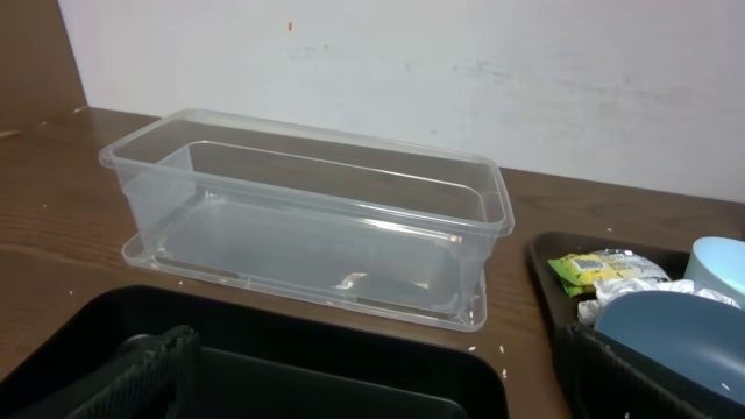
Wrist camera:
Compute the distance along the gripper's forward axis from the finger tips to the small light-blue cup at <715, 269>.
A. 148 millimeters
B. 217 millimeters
B
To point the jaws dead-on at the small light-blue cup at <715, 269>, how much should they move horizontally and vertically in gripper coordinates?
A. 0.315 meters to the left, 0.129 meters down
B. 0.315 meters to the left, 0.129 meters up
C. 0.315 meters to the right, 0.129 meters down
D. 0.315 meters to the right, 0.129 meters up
C
